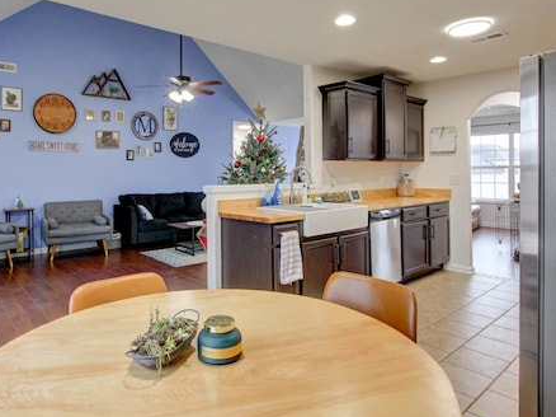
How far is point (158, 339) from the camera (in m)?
1.03
